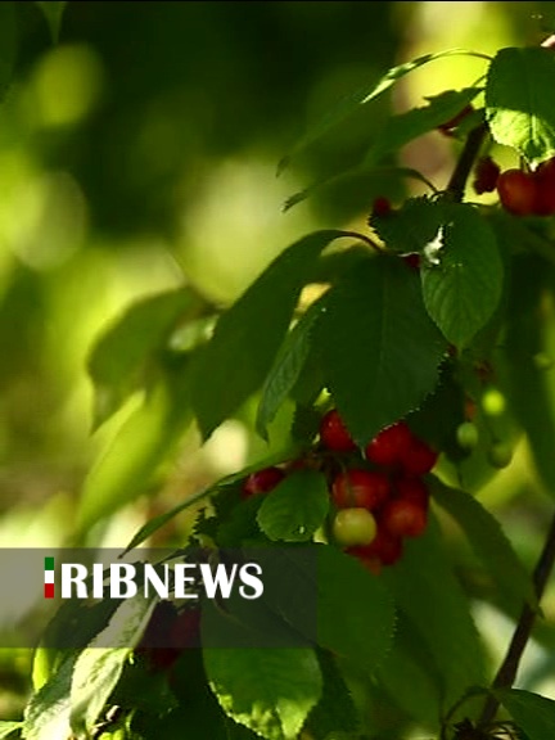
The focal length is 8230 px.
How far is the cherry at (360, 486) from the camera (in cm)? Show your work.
Edges: (331, 489), (389, 489)
Actual size ≈ 2.3 cm
Size in pixels = 389 - 331 = 58 px
Distance = focal length · actual size / size in pixels = 8230 · 2.3 / 58 = 326.4 cm
